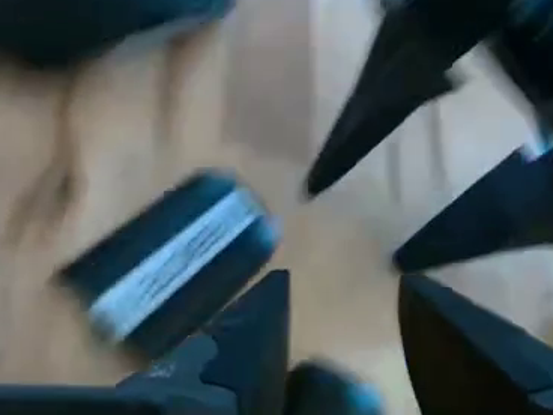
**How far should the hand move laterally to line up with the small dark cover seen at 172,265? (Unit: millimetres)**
left 45

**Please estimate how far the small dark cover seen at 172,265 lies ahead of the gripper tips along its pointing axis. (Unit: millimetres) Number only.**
35

